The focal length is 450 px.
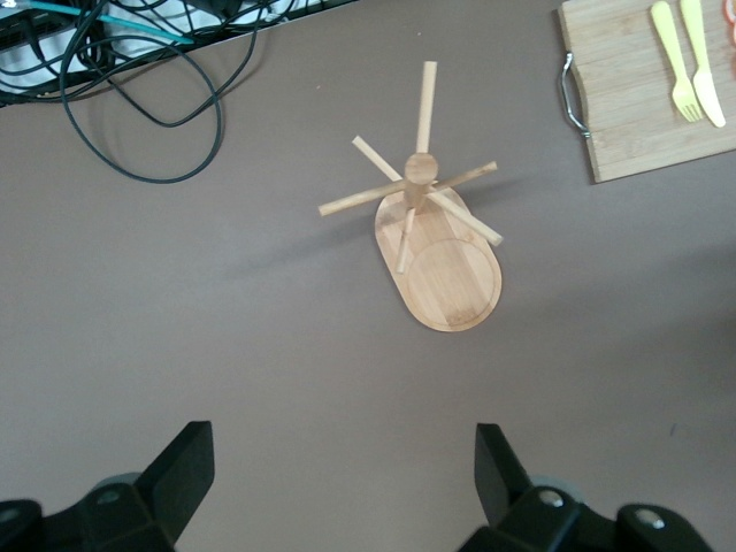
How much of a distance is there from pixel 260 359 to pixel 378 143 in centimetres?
35.1

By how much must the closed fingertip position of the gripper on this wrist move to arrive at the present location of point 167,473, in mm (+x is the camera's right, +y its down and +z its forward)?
(-44, -11, -46)

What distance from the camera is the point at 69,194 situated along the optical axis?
64.9cm

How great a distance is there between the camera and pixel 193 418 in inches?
25.92

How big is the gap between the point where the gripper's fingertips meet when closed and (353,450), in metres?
0.52

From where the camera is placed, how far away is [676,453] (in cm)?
61.8

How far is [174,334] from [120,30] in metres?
0.44

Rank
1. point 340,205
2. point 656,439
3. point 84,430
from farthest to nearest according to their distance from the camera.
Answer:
point 84,430
point 656,439
point 340,205

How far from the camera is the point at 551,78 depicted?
598mm

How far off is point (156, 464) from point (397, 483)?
0.59 metres

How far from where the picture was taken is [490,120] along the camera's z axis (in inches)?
23.89

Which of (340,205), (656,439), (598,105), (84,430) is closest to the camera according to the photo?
(340,205)

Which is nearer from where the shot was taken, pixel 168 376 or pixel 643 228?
pixel 643 228

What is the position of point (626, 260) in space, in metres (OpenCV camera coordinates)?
(0.349, -0.028, 0.606)

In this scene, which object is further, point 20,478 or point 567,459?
point 20,478

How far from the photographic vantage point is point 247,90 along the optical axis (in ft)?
2.05

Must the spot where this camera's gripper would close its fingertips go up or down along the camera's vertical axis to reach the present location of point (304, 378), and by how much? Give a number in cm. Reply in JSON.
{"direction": "down", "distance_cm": 7.9}

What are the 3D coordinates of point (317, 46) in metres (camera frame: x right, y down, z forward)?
(-0.074, -0.325, 0.615)

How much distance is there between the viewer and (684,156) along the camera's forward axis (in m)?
0.58

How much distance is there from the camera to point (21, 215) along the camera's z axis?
655 millimetres

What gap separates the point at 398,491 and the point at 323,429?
142mm

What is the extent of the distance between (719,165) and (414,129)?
16.13 inches

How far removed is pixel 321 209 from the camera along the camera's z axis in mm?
367

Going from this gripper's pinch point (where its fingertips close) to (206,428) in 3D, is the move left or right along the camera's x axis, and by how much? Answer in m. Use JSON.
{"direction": "left", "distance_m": 0.047}

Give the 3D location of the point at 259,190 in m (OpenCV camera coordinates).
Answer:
(-0.159, -0.129, 0.632)

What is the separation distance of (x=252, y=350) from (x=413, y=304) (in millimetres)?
242

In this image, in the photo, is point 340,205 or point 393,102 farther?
point 393,102
